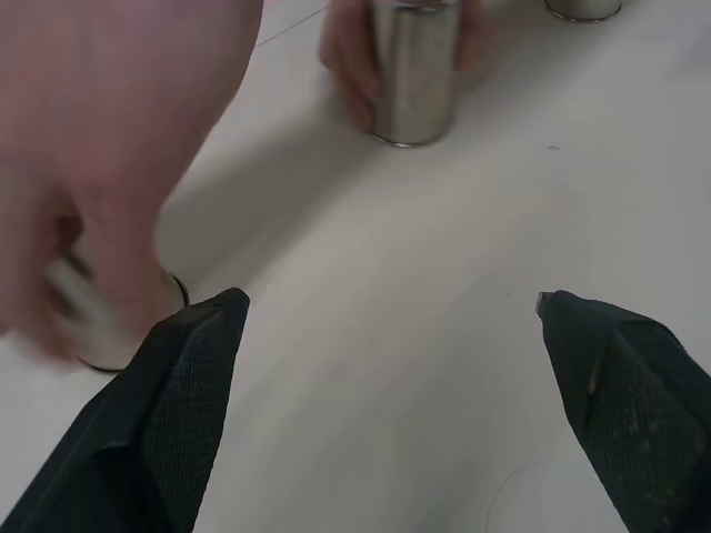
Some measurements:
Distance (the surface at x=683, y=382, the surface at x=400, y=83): 0.215 metres.
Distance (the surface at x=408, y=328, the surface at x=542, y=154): 0.138 metres.
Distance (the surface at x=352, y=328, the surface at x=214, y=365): 0.131 metres.
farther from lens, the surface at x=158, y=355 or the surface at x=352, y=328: The surface at x=352, y=328.
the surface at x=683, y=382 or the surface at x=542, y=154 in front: The surface at x=683, y=382.
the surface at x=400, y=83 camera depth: 0.240 metres.
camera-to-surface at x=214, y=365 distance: 0.082 metres.
